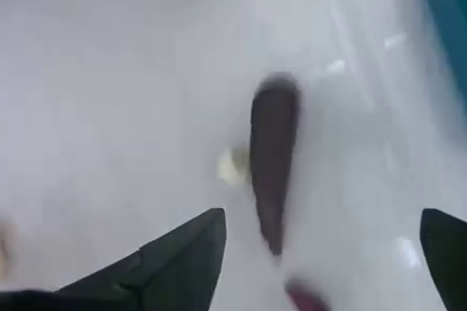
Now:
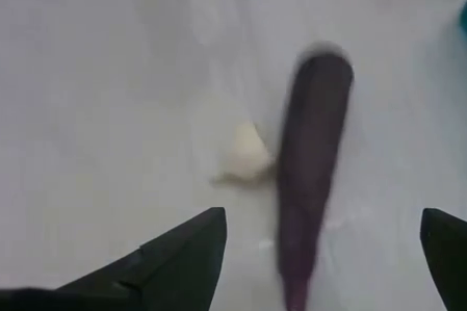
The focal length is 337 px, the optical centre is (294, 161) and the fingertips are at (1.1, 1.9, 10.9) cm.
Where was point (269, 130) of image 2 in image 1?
[245, 152]
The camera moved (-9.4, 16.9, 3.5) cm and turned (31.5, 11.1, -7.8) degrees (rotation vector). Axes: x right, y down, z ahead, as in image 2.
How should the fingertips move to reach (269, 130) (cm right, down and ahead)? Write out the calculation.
Same point in image 1: (245, 152)
Lens distortion: small
Without the rotation = (245, 152) rotated by (-31.5, -11.1, 7.8) degrees = (148, 347)
Shift in y = 347 - 130 = 217 px
Pixels from centre = 347 - 161 = 186 px
Depth = (focal length · move down - pixels from centre · move ahead) / shift = (337 · 16.9 - 186 · 3.5) / 217 = (5695.3 - 651) / 217 = 5044.3 / 217 = 23.2 cm
Right of the camera = (x - centre x) · depth / focal length = (269 - 294) · 23.2 / 337 = -1.7 cm
Down from the camera = (y - centre y) · depth / focal length = (130 - 161) · 23.2 / 337 = -2.1 cm
Offset = (right, down, depth) - fingertips = (-1.7, -2.1, 23.2) - (1.1, 1.9, 10.9) = (-2.8, -4.0, 12.3) cm
Would closing now pinch that exact spot? no
